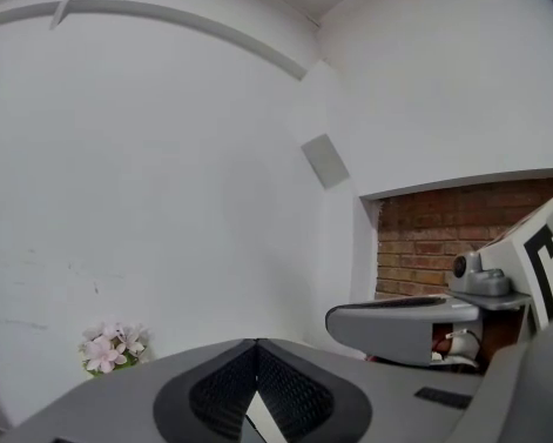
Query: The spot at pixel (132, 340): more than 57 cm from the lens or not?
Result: No.
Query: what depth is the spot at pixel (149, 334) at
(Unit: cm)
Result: Roughly 36.9 cm.
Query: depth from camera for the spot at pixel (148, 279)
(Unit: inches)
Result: Roughly 15.9 in.
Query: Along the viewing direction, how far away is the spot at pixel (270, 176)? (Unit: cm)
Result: Roughly 72.3 cm.
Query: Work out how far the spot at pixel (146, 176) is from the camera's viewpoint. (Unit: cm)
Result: Roughly 44.4 cm.
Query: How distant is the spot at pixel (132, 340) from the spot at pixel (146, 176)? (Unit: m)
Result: Roughly 0.452 m.
